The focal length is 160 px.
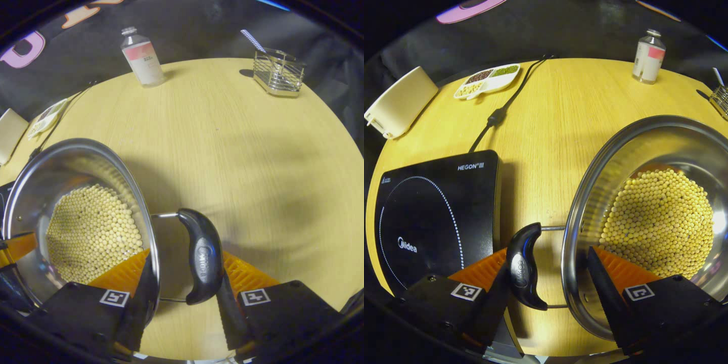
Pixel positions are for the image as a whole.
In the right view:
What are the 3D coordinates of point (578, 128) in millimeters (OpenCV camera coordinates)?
(48, -91, 226)

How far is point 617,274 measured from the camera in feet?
0.27

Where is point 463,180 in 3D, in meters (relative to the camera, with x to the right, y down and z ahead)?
(-0.088, -0.002, 0.156)

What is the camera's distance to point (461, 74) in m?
0.37

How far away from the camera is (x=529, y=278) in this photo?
95 millimetres

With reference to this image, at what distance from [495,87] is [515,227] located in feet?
1.02

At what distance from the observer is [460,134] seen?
255 millimetres

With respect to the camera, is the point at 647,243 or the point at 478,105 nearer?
the point at 647,243

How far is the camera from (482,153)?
6.52 inches

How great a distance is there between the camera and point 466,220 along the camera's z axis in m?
0.14

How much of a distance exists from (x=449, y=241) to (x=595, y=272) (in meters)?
0.14

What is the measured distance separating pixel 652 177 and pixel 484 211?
0.19 m

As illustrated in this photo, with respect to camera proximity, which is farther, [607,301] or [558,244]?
[558,244]

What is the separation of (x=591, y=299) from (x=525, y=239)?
0.09 m

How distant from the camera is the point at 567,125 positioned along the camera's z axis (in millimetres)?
230

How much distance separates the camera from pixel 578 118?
233mm

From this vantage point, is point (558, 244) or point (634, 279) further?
point (558, 244)
